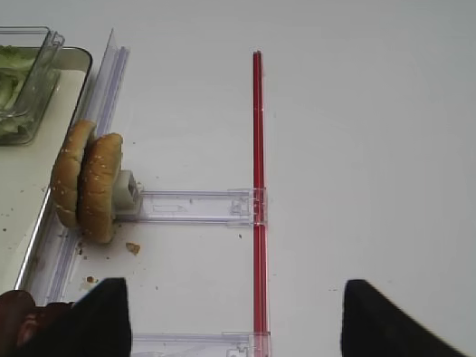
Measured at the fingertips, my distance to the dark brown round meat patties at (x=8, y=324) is 0.214m.
